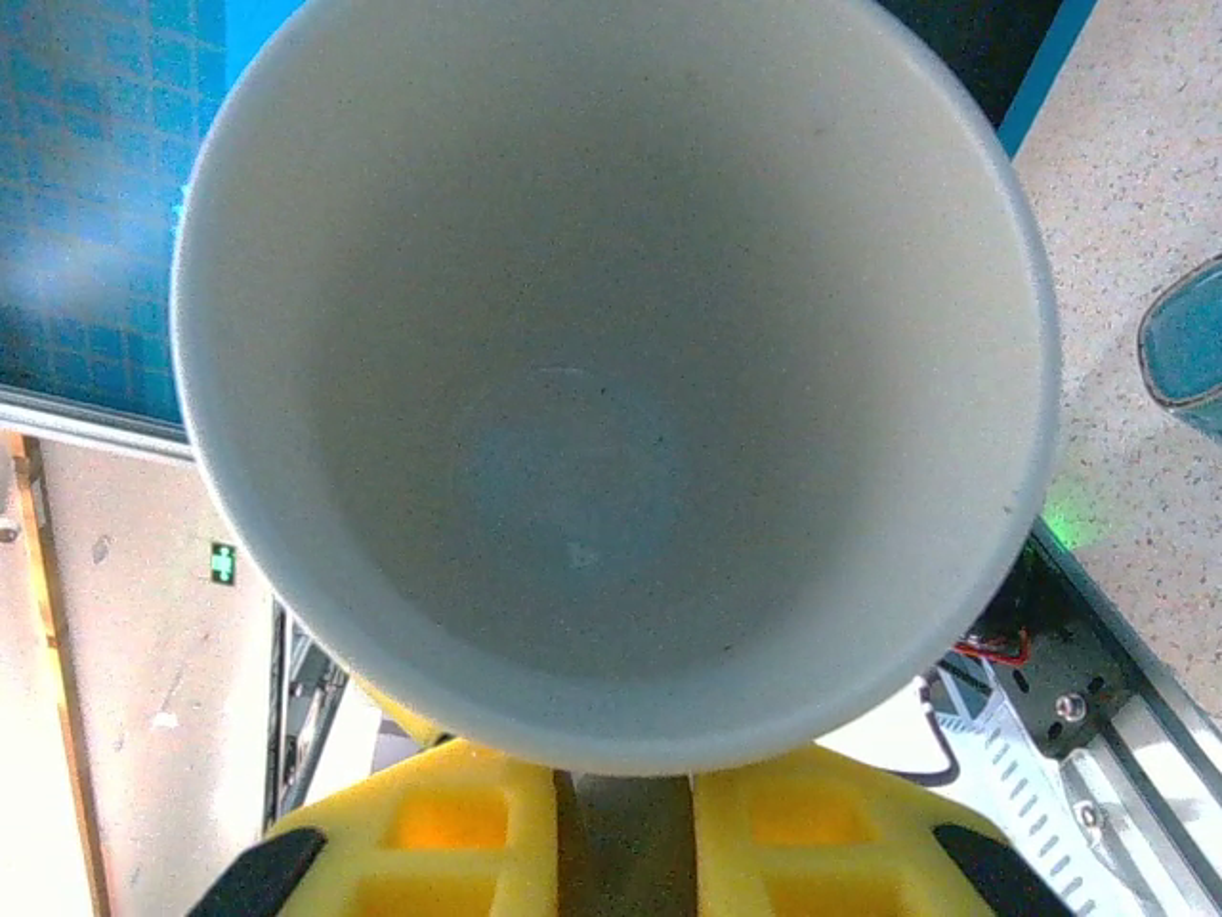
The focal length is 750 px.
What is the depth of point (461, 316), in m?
0.109
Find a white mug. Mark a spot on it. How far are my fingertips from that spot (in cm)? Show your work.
Where the fingertips would meet: pixel (625, 744), depth ≈ 9.3 cm
White mug: pixel (617, 333), depth ≈ 12.2 cm
Ahead = object depth − fingertip depth = 12.2 − 9.3 = 2.9 cm
Right of the fingertips ≈ -0.1 cm
Down from the fingertips ≈ -5.6 cm
Distance = √(ahead² + right² + down²) = √(2.9² + (-0.1)² + (-5.6)²) = 6.3 cm
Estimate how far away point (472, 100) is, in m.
0.082
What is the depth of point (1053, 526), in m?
0.431
